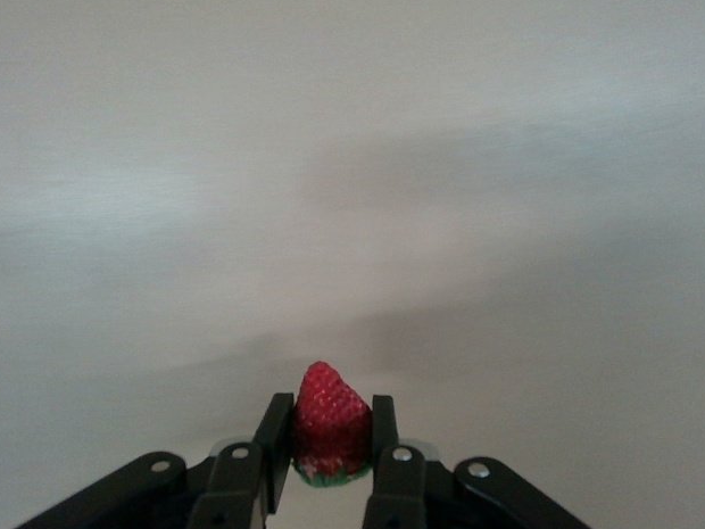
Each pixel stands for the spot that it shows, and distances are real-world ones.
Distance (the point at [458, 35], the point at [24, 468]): 11.6 inches
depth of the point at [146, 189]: 7.9 inches
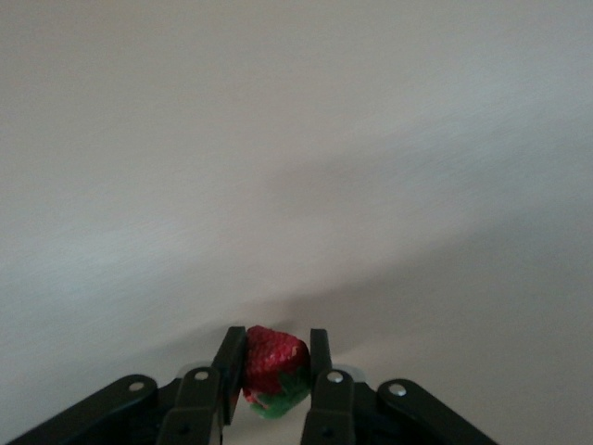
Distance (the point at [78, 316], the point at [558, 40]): 11.7 inches
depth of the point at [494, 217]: 7.6 inches
